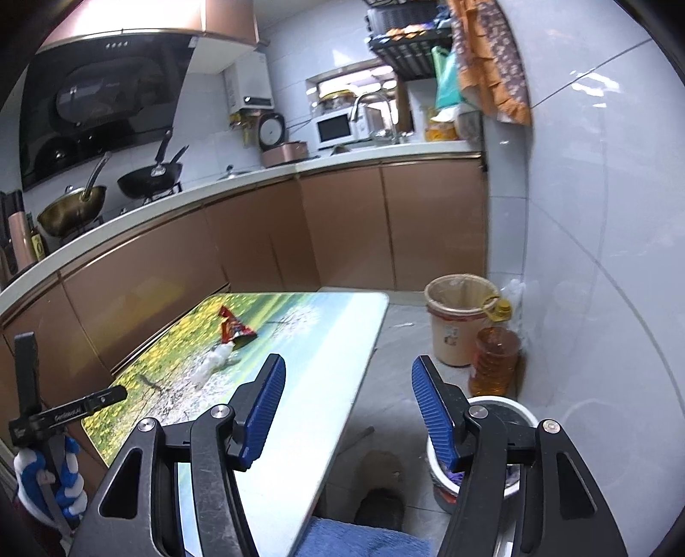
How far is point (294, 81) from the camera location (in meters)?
1.471

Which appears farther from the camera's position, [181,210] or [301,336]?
[181,210]

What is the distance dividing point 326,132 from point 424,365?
1878mm

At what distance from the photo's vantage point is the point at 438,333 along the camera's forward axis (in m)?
0.904

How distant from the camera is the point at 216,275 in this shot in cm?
89.3

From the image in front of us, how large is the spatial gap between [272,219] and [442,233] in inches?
30.28

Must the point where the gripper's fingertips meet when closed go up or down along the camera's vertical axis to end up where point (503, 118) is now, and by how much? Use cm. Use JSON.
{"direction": "up", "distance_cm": 56.2}

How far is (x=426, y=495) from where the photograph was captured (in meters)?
0.527

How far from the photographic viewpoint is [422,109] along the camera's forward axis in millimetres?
1277

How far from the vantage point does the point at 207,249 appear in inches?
33.25

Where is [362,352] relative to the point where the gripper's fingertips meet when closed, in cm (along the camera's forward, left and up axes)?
(30.4, -2.2, -6.6)

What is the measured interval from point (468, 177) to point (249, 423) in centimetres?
113.5

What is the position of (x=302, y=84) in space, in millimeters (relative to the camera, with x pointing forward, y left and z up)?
(1468, 332, 1509)

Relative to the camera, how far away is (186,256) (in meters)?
0.766

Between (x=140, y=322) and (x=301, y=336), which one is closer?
(x=301, y=336)

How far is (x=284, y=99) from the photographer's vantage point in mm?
1563

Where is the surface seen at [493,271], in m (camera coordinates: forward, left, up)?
(0.929, -0.573, 0.077)

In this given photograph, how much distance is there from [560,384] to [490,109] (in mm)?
781

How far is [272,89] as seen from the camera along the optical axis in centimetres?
154.1

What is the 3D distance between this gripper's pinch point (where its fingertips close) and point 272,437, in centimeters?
26.0

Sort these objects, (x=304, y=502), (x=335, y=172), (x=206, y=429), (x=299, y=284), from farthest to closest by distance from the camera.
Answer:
(x=299, y=284) > (x=335, y=172) > (x=304, y=502) > (x=206, y=429)

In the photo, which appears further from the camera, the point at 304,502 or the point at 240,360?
the point at 240,360

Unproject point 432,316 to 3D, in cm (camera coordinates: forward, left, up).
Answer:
(90.9, -30.0, -9.0)

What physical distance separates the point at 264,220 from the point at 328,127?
969mm

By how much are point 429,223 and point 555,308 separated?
2.414 feet

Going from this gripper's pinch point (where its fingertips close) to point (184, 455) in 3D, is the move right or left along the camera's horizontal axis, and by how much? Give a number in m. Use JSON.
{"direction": "left", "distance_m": 0.053}

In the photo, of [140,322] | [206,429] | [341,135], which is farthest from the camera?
[341,135]
